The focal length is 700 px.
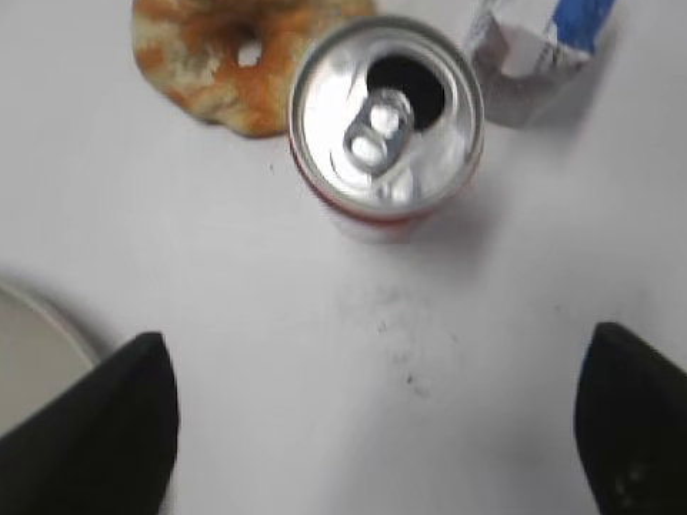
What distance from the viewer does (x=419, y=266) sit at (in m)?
0.30

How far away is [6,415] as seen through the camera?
0.31 m

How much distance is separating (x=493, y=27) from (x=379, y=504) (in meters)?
0.20

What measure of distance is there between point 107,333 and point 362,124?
190 mm

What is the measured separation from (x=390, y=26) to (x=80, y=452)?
11.9 cm

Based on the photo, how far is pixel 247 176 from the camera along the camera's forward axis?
0.31 meters

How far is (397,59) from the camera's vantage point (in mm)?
165

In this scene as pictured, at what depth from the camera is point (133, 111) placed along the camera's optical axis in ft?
1.03

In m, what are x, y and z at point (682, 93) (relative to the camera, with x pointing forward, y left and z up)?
(0.302, -0.150, 0.073)

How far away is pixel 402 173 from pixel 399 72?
0.02 metres

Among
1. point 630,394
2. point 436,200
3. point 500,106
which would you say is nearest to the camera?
point 630,394

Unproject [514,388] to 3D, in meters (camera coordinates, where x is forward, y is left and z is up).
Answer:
(0.301, -0.074, -0.057)

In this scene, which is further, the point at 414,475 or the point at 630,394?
the point at 414,475

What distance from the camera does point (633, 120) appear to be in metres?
0.30

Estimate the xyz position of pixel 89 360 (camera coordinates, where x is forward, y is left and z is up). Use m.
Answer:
(0.291, 0.101, -0.041)

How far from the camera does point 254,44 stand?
30.4cm

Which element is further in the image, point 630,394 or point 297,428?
point 297,428

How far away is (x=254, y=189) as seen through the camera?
0.31 metres

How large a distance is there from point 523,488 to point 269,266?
0.14 meters

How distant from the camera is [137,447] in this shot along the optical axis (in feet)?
0.34

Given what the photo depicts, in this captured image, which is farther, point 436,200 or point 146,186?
point 146,186

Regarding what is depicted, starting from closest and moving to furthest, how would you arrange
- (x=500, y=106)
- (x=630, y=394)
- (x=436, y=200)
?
(x=630, y=394) → (x=436, y=200) → (x=500, y=106)

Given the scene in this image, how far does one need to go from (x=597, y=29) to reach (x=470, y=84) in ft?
0.23
